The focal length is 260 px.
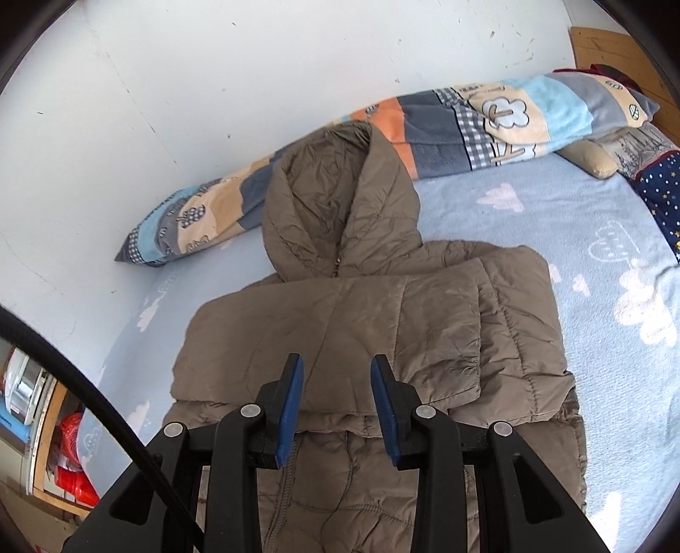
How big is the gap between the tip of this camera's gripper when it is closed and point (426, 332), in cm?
10.1

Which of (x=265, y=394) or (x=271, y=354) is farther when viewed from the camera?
(x=271, y=354)

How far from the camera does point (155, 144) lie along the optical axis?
923 millimetres

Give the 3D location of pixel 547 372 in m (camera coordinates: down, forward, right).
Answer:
(0.065, 0.153, 0.173)

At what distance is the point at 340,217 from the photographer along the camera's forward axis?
448 mm

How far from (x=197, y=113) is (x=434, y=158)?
3.401 ft

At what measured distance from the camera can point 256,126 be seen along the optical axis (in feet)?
2.93

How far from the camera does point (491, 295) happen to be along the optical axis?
0.21m

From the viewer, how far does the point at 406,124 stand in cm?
46.0

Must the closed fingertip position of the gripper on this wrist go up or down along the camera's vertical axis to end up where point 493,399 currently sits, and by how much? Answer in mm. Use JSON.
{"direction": "down", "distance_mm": 44}

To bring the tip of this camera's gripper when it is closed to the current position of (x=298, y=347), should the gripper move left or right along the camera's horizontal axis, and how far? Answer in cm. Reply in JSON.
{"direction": "left", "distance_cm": 3.7}

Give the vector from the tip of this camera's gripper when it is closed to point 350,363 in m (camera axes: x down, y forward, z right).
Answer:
(0.024, 0.090, 0.012)

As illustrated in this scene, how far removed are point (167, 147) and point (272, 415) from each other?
1445mm

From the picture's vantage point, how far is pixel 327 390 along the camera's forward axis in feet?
0.68

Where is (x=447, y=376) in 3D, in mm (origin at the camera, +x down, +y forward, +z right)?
(61, 171, 82)

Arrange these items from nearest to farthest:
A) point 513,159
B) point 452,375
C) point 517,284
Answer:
point 452,375
point 517,284
point 513,159

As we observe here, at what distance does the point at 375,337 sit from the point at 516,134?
1.614ft

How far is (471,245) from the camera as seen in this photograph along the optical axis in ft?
0.98

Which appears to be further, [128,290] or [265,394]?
[128,290]

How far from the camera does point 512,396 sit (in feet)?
0.50

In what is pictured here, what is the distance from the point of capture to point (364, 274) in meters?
0.34

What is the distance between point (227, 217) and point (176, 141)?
75.2 centimetres

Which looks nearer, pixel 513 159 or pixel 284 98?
pixel 513 159

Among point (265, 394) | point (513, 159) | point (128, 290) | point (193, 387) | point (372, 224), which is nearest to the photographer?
point (265, 394)

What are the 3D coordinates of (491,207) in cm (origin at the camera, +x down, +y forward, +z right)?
(-15.0, 38.3, 27.5)

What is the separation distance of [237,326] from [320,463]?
0.19 m

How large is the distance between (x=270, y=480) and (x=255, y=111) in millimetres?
1149
